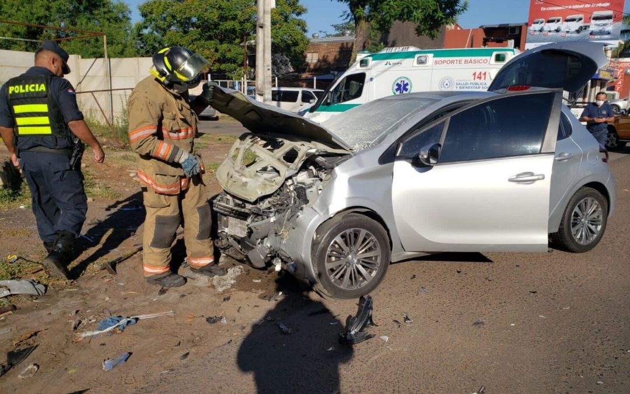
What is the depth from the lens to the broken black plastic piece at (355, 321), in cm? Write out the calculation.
Edge pixels: (361, 296), (361, 342)
Actual span across the view ≈ 33.2 cm
Span in the image = 342 - 296 = 46 px
Focal length ≈ 510 px
Depth = focal length * actual span / span in the image = 510 * 33.2 / 46 = 368.1 cm
